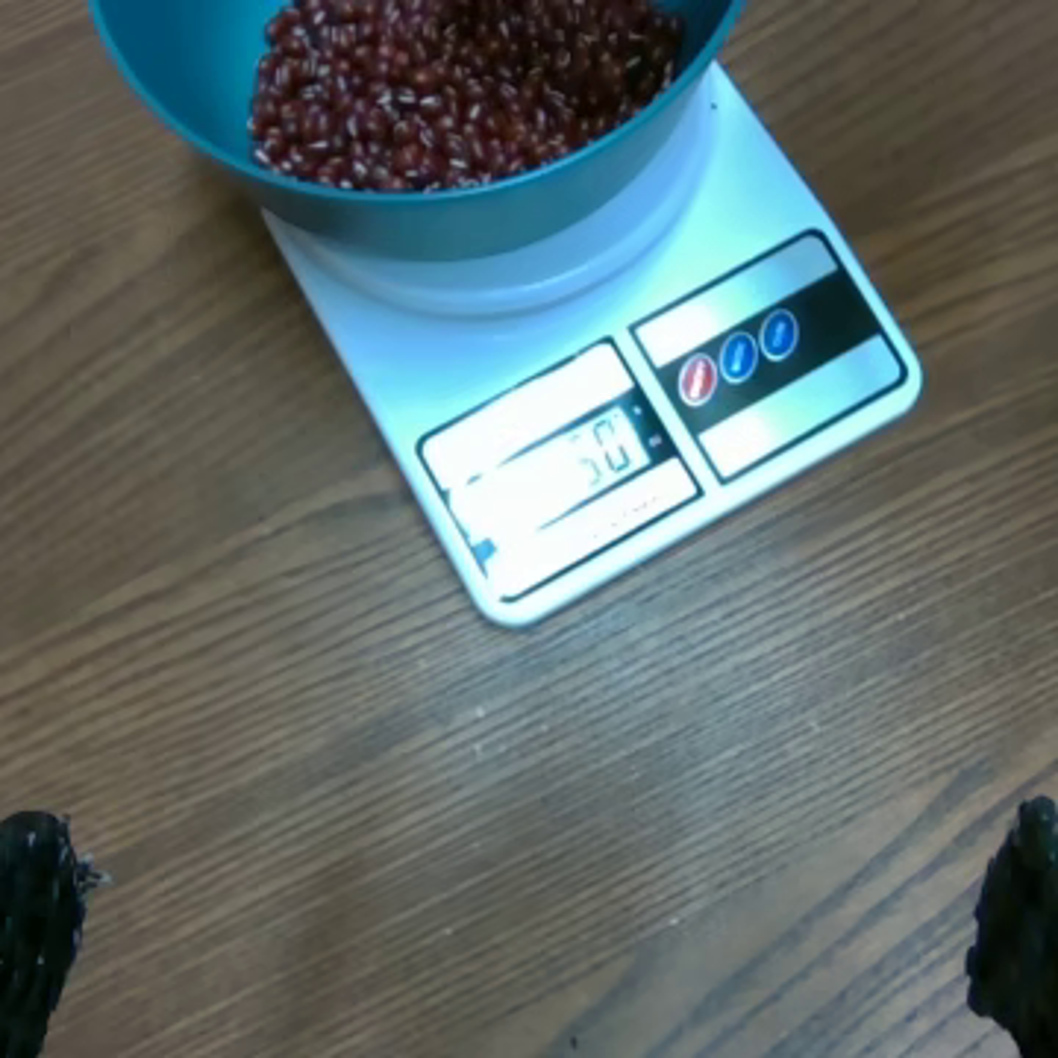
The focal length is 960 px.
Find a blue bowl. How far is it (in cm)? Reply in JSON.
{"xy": [183, 42], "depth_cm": 25.7}
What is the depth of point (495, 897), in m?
0.27
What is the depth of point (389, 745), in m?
0.28
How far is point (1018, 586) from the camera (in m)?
0.28
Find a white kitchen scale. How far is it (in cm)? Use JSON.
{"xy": [609, 377], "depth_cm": 28.4}
